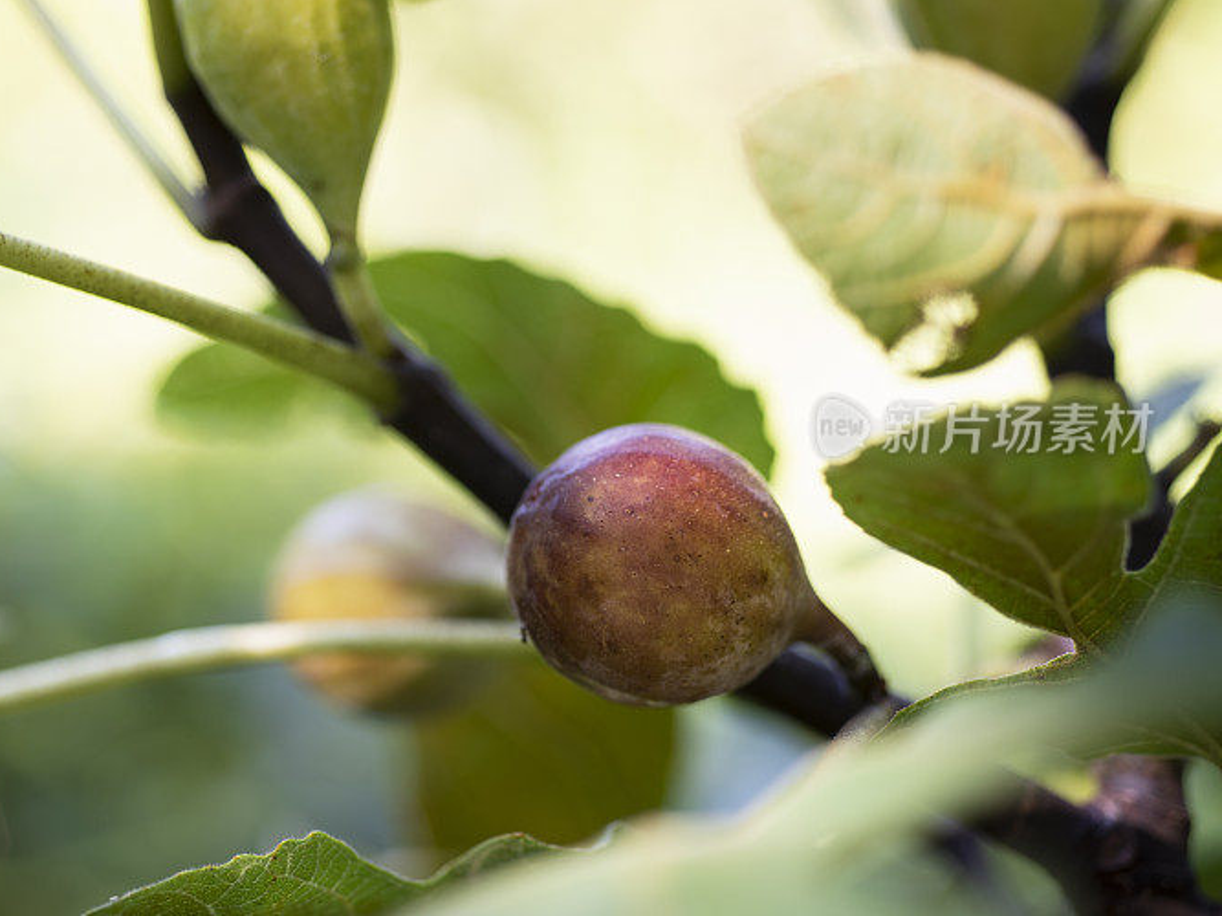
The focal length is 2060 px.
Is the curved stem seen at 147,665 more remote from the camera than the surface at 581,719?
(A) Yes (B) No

(B) No

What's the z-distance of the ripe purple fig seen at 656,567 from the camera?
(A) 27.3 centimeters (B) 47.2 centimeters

(A) 27.3 centimeters

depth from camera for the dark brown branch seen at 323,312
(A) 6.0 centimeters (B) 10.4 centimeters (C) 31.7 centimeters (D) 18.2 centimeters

(C) 31.7 centimeters

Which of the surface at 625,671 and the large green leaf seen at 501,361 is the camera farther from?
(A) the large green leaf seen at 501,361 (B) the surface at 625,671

(A) the large green leaf seen at 501,361

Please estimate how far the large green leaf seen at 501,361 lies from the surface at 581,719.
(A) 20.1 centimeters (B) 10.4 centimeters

(B) 10.4 centimeters

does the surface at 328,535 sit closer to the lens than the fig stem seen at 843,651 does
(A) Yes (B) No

(B) No

